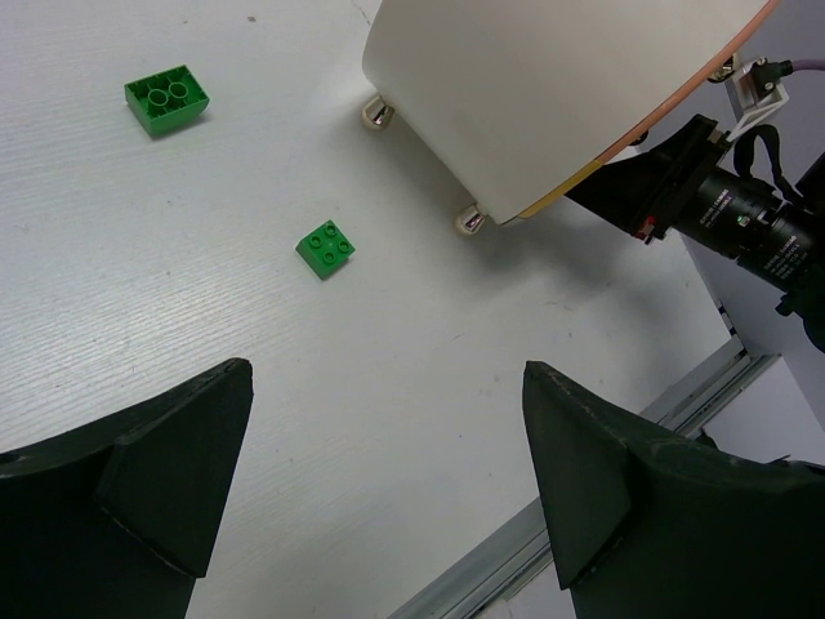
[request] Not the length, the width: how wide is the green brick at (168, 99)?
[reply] Approx. 5.1 cm.
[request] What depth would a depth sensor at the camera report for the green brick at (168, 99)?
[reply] Approx. 36.5 cm.
